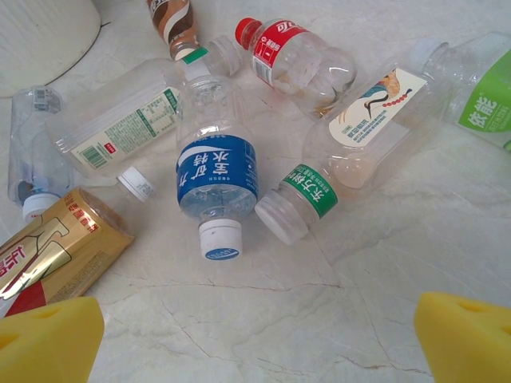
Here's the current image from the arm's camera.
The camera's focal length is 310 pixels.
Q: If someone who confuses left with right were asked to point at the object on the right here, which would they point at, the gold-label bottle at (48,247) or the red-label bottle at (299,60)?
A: the gold-label bottle
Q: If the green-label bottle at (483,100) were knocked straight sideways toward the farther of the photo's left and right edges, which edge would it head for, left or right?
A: left
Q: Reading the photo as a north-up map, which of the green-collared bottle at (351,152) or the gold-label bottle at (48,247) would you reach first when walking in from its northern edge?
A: the green-collared bottle
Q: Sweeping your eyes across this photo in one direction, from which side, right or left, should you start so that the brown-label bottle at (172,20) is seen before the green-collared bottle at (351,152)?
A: left
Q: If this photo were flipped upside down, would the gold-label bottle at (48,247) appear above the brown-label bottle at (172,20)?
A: yes
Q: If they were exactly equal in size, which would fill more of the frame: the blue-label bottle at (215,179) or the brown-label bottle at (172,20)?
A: the blue-label bottle
